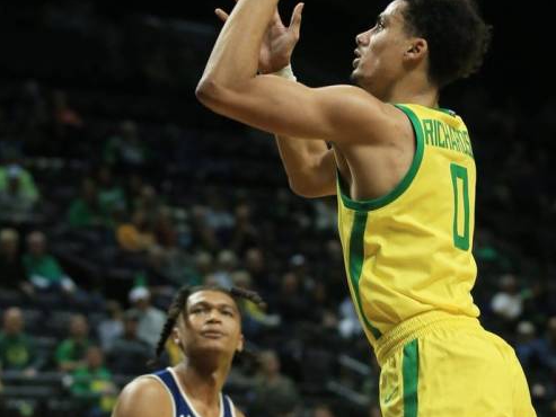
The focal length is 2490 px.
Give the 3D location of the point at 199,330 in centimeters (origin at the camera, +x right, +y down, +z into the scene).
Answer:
(-31, 49, 991)

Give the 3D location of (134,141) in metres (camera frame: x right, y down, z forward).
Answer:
(-1.70, -0.80, 29.65)

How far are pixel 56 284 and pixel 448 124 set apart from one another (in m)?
15.9

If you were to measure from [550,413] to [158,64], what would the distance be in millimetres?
14751

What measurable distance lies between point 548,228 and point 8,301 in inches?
617

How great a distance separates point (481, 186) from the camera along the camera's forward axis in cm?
3539

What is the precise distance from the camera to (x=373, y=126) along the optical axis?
20.5ft

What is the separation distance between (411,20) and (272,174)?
24967 mm

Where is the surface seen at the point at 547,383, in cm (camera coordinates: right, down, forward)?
(258, 168, 2380)

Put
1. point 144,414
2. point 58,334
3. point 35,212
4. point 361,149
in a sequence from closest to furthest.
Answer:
point 361,149 < point 144,414 < point 58,334 < point 35,212

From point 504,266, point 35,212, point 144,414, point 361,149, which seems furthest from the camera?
point 504,266

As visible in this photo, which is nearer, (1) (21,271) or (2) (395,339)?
(2) (395,339)

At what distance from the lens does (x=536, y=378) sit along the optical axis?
2395cm

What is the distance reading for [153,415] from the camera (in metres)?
9.27

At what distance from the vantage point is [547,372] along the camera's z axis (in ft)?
81.1

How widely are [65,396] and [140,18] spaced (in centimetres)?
2036

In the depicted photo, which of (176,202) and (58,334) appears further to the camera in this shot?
(176,202)

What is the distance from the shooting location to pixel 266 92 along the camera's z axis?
6150mm

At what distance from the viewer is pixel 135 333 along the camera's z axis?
20.6 metres

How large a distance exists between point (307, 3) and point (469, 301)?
3494cm

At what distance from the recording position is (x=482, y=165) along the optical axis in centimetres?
3653

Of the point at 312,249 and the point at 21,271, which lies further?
the point at 312,249

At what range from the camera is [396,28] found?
6700 millimetres
